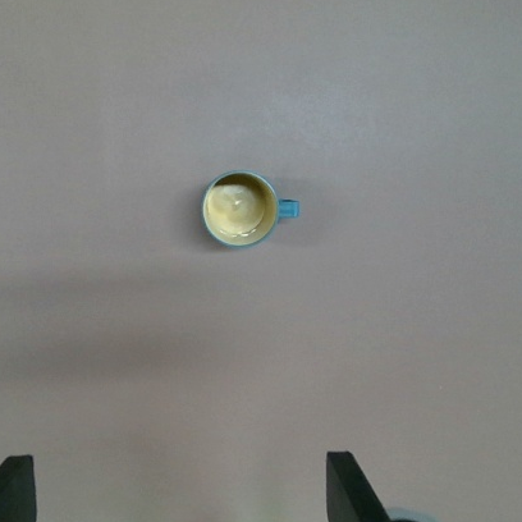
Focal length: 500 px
Give me the depth of the cup. (Unit: centimeters) Answer: ~61.4 cm
Quick check: width of the cup in centimeters? Answer: ~9.4 cm
